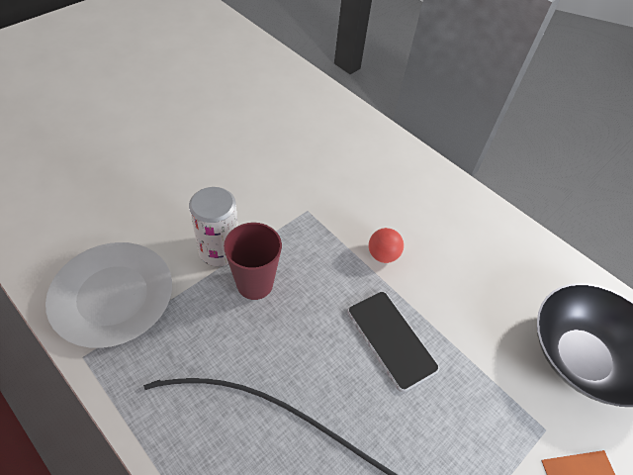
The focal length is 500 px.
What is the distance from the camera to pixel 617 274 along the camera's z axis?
174.5 centimetres

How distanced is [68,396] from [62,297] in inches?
31.17

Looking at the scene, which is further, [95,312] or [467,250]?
[467,250]

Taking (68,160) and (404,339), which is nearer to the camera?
(404,339)

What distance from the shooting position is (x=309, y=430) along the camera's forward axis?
25.74 inches

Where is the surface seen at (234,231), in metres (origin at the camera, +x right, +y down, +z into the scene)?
(-0.115, -0.009, 0.706)

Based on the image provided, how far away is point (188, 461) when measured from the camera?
2.040 feet

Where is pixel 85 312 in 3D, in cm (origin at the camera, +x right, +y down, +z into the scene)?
(-33.5, 10.8, 72.5)

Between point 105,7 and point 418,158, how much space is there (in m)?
0.836

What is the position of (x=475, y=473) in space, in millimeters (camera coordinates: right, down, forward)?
(202, 301, 638)

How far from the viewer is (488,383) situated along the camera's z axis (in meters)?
0.710

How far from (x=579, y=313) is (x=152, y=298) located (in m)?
0.648

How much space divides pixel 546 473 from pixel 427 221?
0.418 meters

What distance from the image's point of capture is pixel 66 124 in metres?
0.953

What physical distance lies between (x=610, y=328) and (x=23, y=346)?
147.1 centimetres

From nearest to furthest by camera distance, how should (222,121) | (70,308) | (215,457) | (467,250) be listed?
(215,457), (70,308), (467,250), (222,121)

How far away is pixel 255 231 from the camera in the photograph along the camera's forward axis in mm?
725

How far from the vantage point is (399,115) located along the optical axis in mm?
2064

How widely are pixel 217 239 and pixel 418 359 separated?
338 millimetres

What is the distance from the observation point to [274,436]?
646mm

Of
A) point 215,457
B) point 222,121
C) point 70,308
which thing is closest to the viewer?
point 215,457

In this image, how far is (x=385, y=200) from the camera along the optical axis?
0.898 meters
